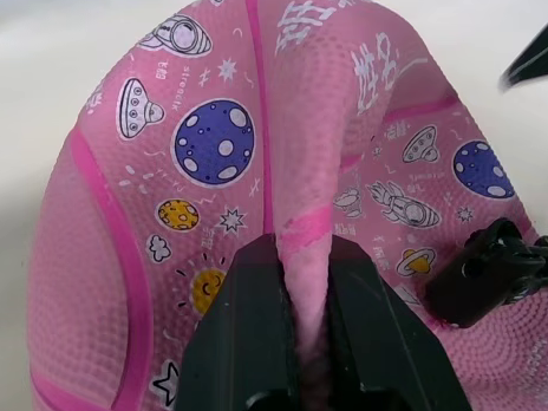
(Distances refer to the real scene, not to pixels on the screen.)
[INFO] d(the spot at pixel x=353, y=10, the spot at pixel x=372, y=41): 1.0 cm
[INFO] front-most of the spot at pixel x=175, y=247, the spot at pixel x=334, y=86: The spot at pixel x=334, y=86
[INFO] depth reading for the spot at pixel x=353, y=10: 10.9 cm
